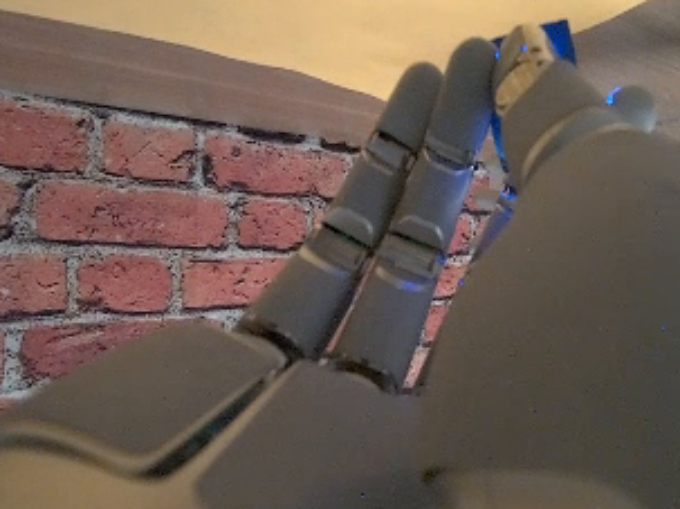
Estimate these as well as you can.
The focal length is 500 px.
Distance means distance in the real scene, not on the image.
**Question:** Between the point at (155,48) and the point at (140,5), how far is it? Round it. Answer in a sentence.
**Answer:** In the real scene, the point at (140,5) and the point at (155,48) are separated by 3 inches, point to point.

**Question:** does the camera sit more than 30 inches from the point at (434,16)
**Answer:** No

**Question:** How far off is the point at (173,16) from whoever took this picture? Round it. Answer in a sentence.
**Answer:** The distance from the camera to the point at (173,16) is 14 inches.

